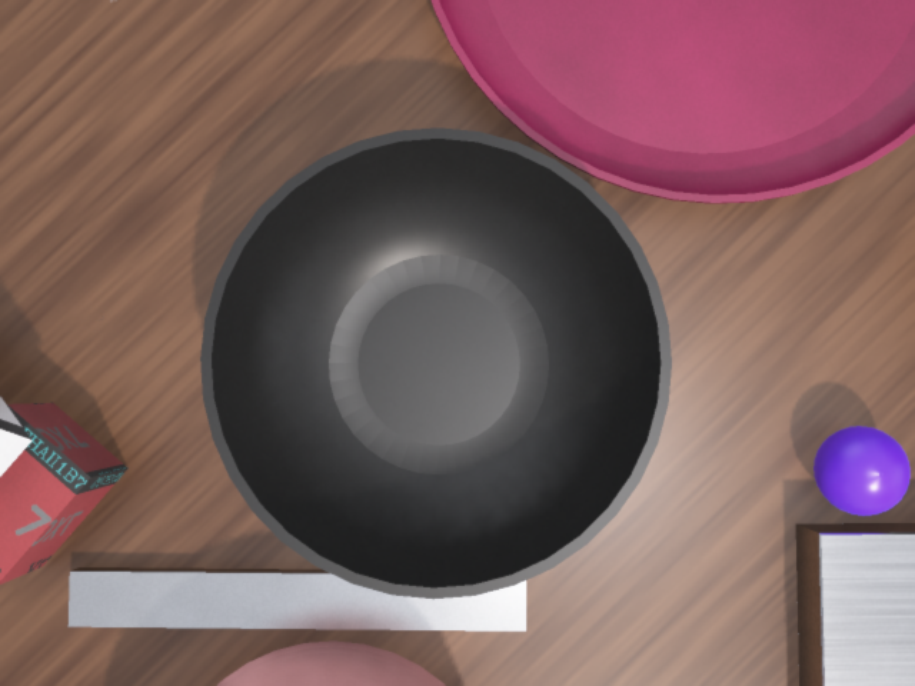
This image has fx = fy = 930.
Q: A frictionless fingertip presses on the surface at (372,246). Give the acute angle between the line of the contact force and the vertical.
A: Approximately 38 degrees.
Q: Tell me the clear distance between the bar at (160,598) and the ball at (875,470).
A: Approximately 3.6 inches.
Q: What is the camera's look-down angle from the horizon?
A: Approximately 87 degrees.
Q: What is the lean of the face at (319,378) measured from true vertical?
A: Approximately 55 degrees.
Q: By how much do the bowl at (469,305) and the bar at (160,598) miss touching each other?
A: Approximately 0.6 inches.
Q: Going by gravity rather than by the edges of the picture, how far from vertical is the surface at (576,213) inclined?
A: Approximately 23 degrees.
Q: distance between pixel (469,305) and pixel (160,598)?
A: Approximately 5.2 inches.
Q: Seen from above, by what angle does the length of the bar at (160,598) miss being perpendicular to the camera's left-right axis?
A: Approximately 89 degrees.
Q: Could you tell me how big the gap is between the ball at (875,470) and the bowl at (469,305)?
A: Approximately 2.3 inches.
